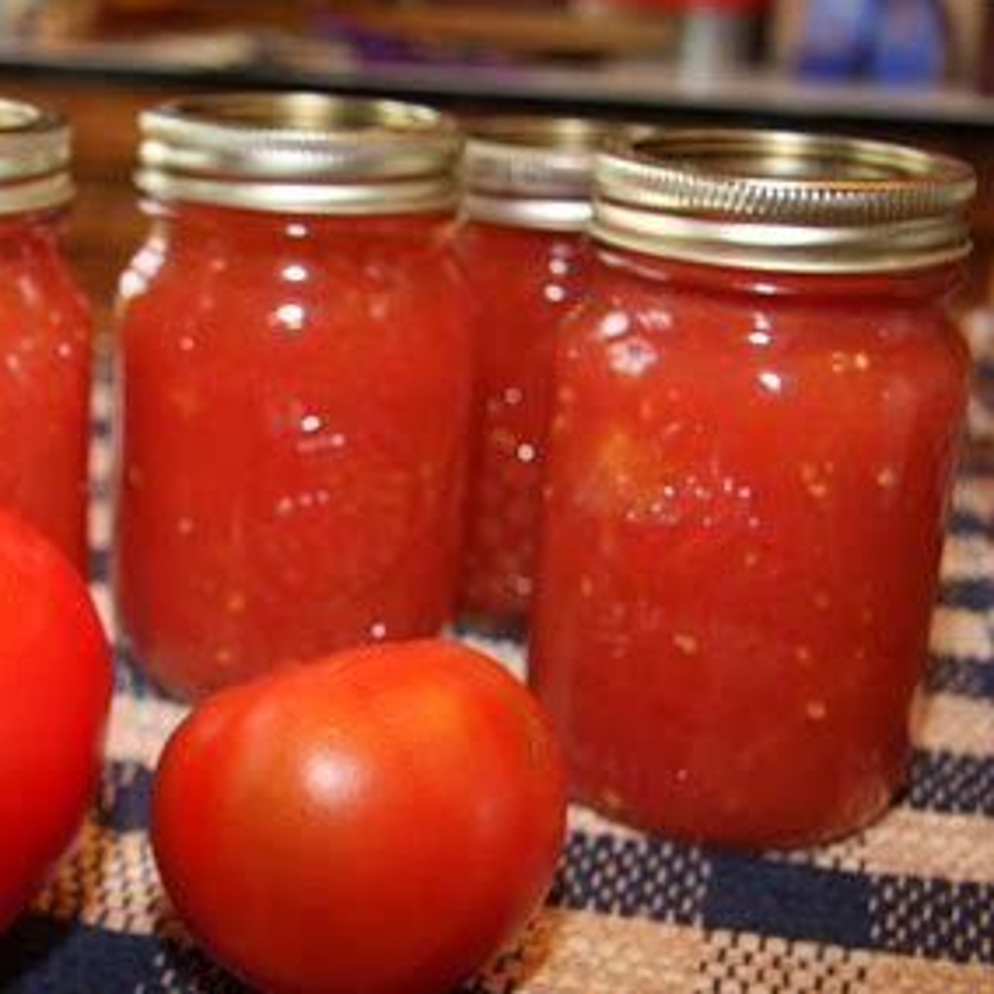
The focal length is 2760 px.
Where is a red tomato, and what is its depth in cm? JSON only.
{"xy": [362, 824], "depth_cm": 45.2}
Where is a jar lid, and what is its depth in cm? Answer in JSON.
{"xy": [782, 201], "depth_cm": 49.7}
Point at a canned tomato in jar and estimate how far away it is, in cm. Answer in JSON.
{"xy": [754, 481], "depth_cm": 51.7}
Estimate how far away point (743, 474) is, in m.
0.518
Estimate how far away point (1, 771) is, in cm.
44.6
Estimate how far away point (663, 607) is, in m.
0.533
